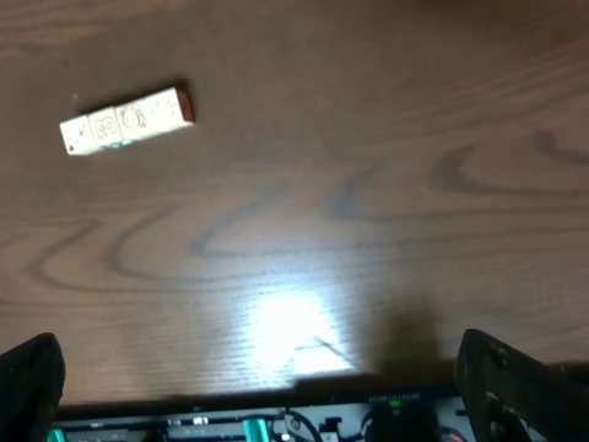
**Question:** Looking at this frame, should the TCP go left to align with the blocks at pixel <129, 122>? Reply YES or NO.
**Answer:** YES

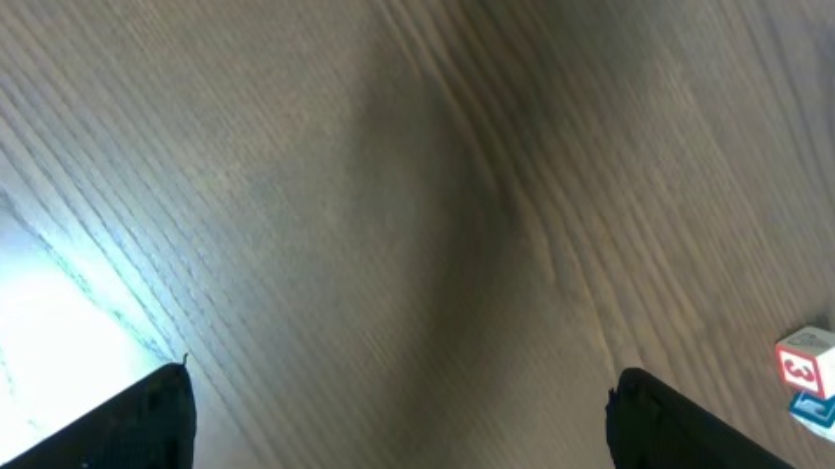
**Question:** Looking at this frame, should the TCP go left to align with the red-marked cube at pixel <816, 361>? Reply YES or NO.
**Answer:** NO

